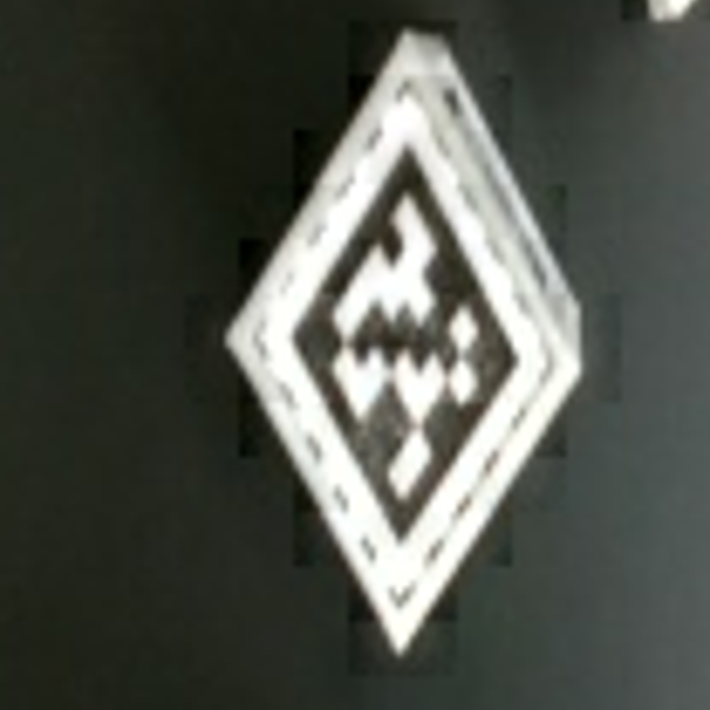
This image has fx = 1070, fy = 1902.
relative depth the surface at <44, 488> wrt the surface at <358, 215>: 4 cm
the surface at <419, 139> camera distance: 13 cm
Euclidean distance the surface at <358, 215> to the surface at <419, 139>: 1 cm
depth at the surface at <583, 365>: 15 cm
